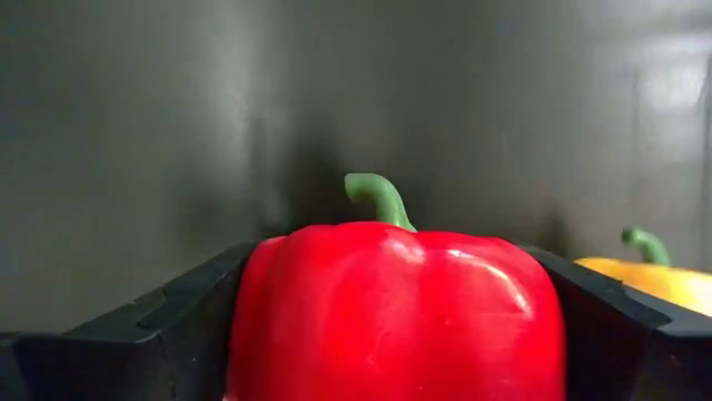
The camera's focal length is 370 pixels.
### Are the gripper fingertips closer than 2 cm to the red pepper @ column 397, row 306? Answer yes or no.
no

